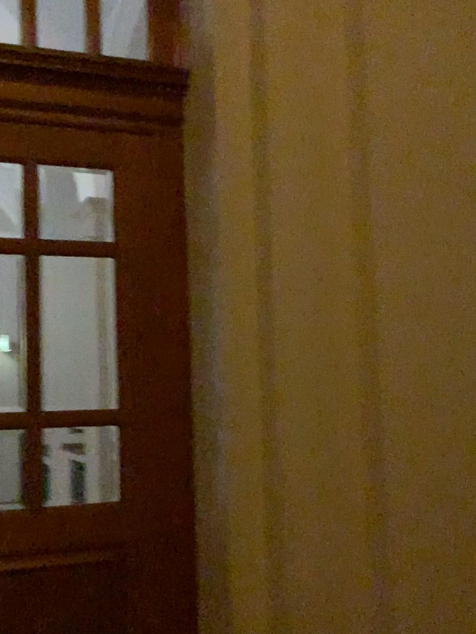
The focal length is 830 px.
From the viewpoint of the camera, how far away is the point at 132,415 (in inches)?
132

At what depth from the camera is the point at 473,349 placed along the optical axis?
316cm

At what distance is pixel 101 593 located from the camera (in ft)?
10.6

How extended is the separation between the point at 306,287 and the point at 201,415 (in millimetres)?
669

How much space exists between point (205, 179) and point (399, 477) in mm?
1366

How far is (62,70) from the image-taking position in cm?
331

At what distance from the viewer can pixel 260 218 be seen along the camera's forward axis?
3.19 metres

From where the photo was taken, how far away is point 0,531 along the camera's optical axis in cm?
312

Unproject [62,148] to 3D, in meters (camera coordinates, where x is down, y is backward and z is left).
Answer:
(-0.69, -3.35, 0.72)

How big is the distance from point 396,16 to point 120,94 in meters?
1.13

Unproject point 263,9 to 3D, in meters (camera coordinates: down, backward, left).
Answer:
(-1.20, -3.24, -0.10)

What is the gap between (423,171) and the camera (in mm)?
3185

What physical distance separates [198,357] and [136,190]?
750 millimetres

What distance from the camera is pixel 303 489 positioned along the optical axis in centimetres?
306

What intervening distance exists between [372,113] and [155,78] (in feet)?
3.05

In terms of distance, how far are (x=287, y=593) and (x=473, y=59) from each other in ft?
7.10

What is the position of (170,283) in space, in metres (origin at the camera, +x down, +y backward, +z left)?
(-0.14, -3.42, 0.28)

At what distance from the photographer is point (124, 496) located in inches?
131
